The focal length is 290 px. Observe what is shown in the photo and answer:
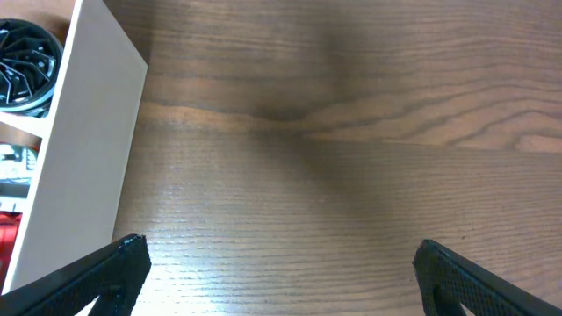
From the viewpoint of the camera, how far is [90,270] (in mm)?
69

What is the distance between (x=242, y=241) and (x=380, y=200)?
0.127 meters

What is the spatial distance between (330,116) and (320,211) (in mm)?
85

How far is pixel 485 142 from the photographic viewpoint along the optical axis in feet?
0.926

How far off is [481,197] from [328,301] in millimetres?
179

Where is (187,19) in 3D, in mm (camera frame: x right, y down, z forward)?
(-80, -121, 249)

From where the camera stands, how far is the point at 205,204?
0.763 ft

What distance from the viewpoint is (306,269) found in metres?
0.239

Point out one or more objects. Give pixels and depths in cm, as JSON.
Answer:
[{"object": "box wall", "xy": [88, 150], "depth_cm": 16.2}]

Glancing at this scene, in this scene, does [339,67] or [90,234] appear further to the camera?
[339,67]

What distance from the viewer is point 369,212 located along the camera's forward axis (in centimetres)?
25.4

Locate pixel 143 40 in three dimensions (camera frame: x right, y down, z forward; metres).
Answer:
(-0.115, -0.099, 0.241)

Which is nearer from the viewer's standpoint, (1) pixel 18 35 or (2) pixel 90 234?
(1) pixel 18 35

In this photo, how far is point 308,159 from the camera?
25.1cm

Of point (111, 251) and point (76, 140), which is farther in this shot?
point (76, 140)

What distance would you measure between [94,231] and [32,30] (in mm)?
124

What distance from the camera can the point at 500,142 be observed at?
285 millimetres

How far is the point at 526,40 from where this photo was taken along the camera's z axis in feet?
1.004
